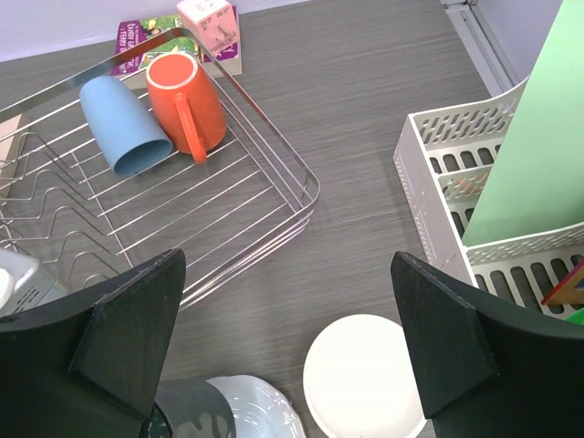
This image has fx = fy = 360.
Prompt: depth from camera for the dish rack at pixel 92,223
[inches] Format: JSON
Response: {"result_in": 18.5}

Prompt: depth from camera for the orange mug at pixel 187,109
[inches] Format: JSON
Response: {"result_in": 15.4}

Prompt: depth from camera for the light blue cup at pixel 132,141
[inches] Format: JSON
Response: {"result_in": 15.6}

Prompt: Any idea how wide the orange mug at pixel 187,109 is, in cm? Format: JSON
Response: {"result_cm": 7.5}

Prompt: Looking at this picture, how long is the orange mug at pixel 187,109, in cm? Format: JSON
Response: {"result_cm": 12.1}

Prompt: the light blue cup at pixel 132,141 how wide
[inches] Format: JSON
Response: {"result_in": 2.6}

